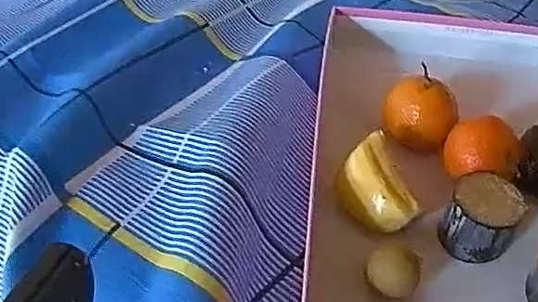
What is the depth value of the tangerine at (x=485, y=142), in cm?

26.6 centimeters.

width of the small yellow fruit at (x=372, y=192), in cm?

2.9 centimeters.

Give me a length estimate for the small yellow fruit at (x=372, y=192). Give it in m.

0.041 meters.

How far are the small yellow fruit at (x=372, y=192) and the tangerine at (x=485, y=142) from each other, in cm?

6.2 centimeters.

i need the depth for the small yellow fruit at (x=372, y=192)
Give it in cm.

24.9 centimeters.

